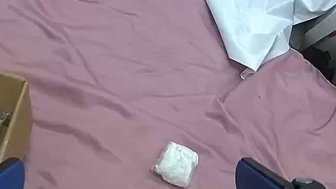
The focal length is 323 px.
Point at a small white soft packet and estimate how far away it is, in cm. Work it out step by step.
Location: (175, 164)
Edge pixels: (168, 183), (183, 145)
Apparent size = √((183 − 168)² + (183 − 145)²) = 41 px
True size ≈ 4.6 cm
Distance from the camera = focal length × true size / apparent size = 323 × 4.6 / 41 = 36.2 cm
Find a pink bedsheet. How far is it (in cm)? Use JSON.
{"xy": [118, 63], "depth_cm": 44.5}
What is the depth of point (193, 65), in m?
0.486
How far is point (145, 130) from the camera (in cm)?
38.8
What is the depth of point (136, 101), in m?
0.415
